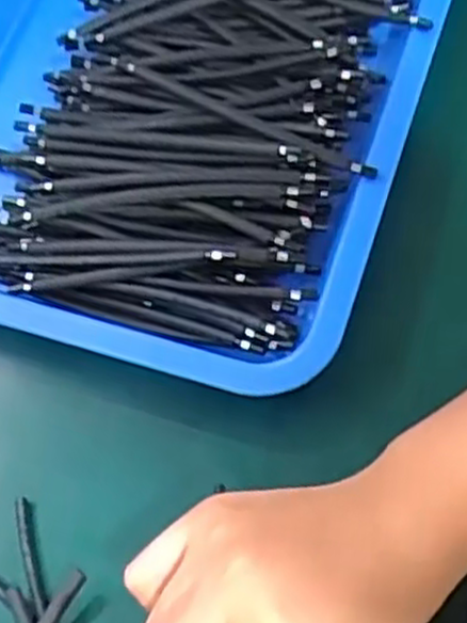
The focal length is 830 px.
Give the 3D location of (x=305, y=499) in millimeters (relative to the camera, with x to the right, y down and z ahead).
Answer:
(27, 71, 309)

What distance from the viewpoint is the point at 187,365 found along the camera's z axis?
356 millimetres

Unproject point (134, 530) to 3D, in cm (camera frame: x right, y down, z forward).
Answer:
(-4.5, 9.9, 37.0)

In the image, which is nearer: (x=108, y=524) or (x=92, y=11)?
(x=108, y=524)

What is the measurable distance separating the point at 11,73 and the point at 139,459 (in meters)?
0.25

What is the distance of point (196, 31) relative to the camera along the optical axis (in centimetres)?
44.2

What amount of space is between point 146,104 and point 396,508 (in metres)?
0.23

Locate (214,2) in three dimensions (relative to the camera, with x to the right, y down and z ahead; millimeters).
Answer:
(-10, -159, 443)

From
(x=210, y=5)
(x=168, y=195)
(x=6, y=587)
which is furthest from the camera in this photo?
(x=210, y=5)

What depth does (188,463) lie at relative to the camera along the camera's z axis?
0.37 meters

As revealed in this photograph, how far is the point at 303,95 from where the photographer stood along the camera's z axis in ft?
1.33

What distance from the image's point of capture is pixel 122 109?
419 mm

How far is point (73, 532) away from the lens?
1.217 ft

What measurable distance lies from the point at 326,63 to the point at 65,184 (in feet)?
0.46

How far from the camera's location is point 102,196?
1.308ft

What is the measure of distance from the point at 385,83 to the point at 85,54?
0.16 m

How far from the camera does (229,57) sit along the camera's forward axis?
0.43 meters

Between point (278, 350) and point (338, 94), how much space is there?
0.448ft

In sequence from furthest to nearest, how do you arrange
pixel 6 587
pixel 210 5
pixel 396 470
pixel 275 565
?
1. pixel 210 5
2. pixel 6 587
3. pixel 396 470
4. pixel 275 565

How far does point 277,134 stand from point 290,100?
24mm

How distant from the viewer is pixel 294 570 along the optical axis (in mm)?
267

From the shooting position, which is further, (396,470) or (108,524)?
(108,524)

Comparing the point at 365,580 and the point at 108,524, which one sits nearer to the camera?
the point at 365,580
